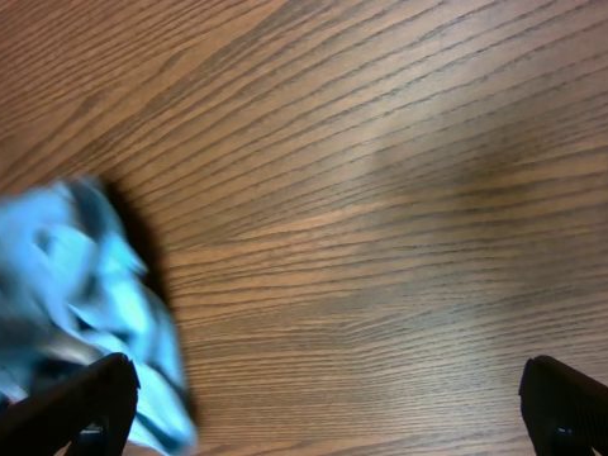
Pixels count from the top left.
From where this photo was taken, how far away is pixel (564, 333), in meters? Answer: 0.221 m.
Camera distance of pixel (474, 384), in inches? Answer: 9.8 in.
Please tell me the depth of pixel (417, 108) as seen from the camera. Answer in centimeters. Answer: 21.5 cm.
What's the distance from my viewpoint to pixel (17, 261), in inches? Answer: 11.5 in.
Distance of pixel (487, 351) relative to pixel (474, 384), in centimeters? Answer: 2.5 cm.
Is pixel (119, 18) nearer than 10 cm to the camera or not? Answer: No.
